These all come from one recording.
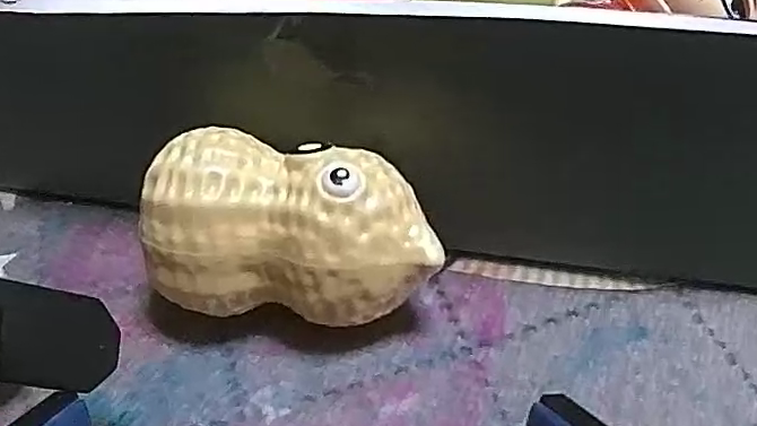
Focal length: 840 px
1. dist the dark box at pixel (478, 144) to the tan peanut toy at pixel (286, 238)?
5.0 centimetres
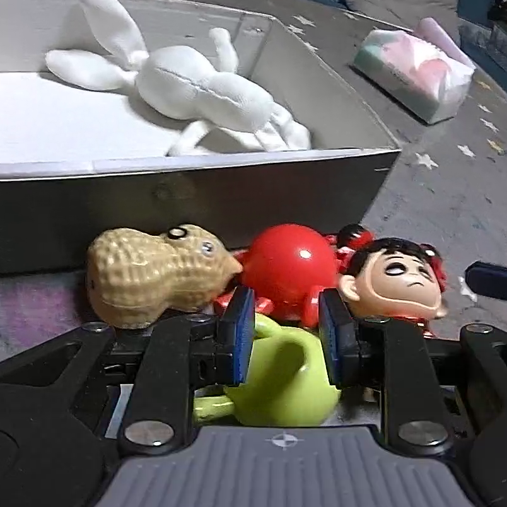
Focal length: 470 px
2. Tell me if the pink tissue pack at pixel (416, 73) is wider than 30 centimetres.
no
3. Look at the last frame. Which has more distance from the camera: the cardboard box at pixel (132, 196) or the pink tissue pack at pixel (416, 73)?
the pink tissue pack
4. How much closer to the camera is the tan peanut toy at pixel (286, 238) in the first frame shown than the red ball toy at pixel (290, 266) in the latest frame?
3.2 centimetres
